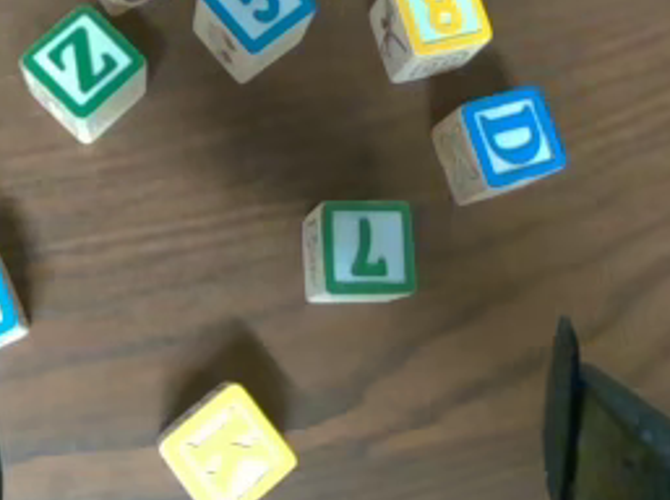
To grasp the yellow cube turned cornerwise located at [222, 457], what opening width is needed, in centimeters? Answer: About 3.1 cm.
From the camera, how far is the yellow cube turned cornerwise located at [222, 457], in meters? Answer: About 0.248 m.
